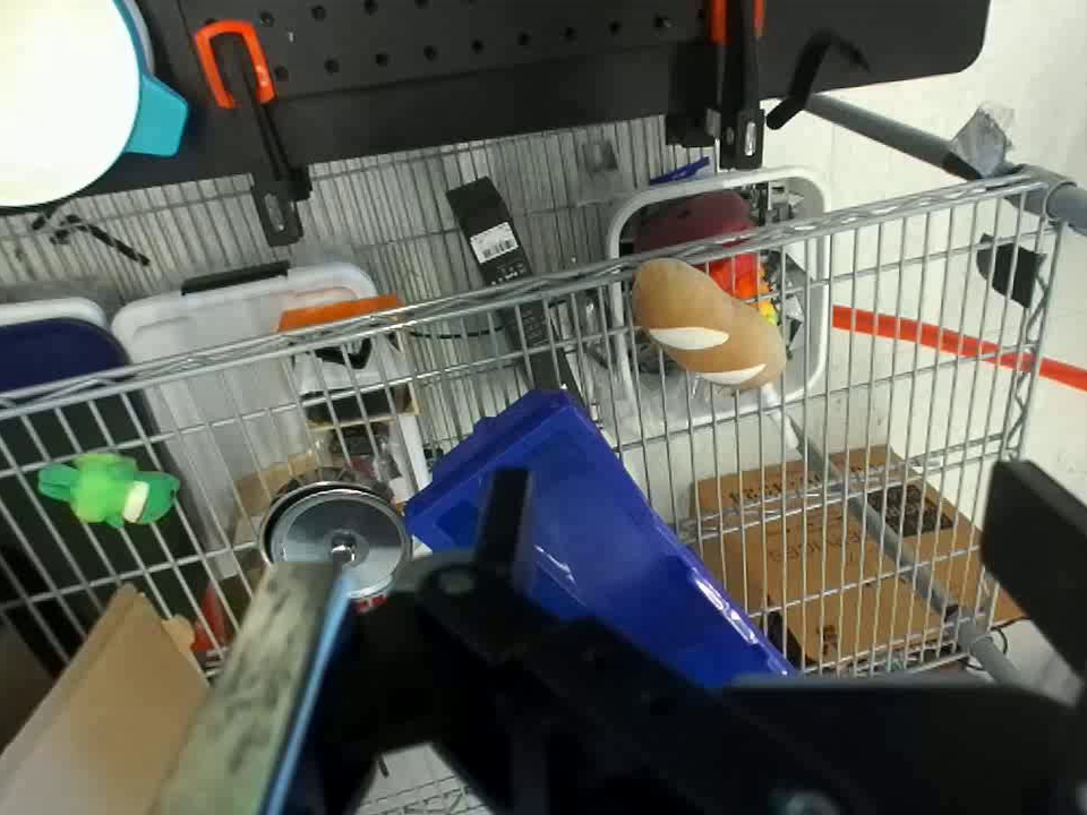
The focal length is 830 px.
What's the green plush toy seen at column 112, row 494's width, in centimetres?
4.5 centimetres
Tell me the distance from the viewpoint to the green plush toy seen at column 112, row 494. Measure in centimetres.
53.0 centimetres
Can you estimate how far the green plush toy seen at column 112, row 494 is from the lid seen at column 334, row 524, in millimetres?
137 millimetres
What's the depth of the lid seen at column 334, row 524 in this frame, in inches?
23.0 inches
